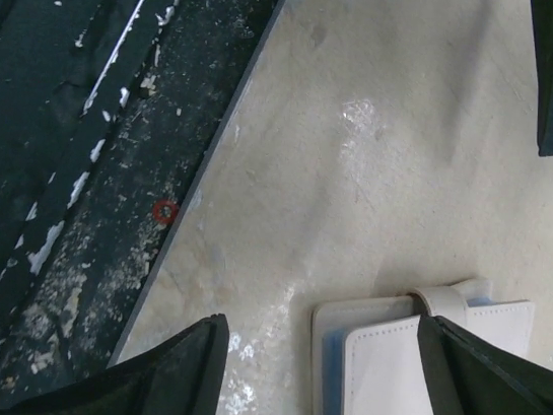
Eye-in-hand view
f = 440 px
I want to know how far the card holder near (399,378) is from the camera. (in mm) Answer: Around 178mm.
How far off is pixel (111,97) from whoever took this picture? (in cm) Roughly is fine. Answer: It's 16cm away.
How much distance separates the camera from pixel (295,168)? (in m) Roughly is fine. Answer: Roughly 0.19m.
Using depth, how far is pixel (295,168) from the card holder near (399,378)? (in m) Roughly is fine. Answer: I'd say 0.10m.
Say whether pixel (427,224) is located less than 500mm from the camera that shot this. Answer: Yes.
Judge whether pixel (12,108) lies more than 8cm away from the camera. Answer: Yes.
